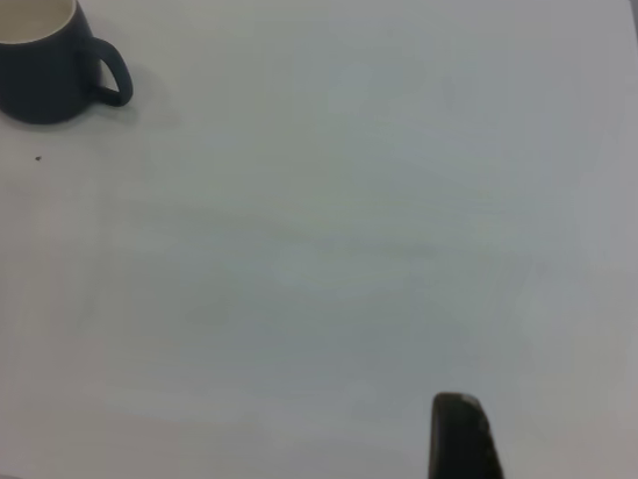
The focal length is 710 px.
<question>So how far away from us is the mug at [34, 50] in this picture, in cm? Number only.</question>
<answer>52.0</answer>
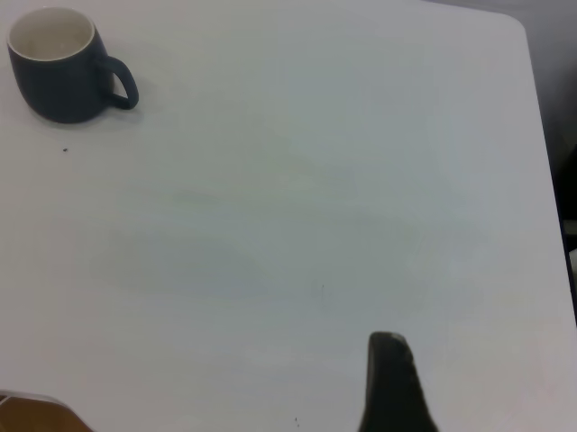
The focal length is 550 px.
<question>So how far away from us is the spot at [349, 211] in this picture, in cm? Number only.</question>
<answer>55.7</answer>
